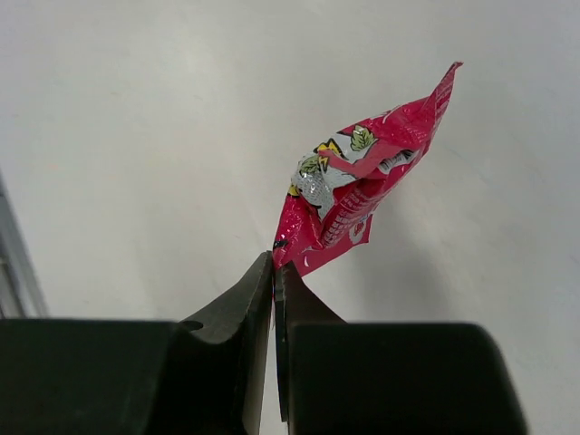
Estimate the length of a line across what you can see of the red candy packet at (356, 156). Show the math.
Physical size ~ 2.6 cm
Endpoints: (329, 139), (396, 183)
Size in pixels = sqrt((396 - 329)**2 + (183 - 139)**2) = 80 px
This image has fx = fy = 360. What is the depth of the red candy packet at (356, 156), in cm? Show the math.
Distance from the camera = focal length * physical size / size in pixels = 360 * 2.6 / 80 = 11.7 cm
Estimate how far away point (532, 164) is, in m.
0.20
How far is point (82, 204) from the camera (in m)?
0.29
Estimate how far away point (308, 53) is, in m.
0.24
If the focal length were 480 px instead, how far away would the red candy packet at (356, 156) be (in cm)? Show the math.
Distance from the camera = focal length * physical size / size in pixels = 480 * 2.6 / 80 = 15.6 cm
